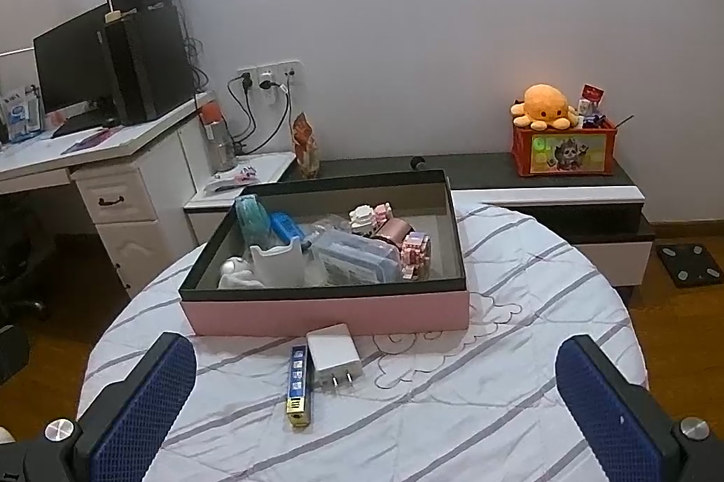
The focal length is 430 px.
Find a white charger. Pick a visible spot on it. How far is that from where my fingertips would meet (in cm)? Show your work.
Where the fingertips would meet: at (376, 335), depth ≈ 12.9 cm
White charger: at (332, 348), depth ≈ 36.3 cm
Forward = object depth − fingertip depth = 36.3 − 12.9 = 23.4 cm
Right of the fingertips ≈ -3.6 cm
Down from the fingertips ≈ 7.8 cm
Distance = √(forward² + right² + down²) = √(23.4² + (-3.6)² + 7.8²) = 24.9 cm
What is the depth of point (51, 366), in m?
1.277
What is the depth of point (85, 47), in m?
1.312
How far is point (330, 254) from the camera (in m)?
0.422
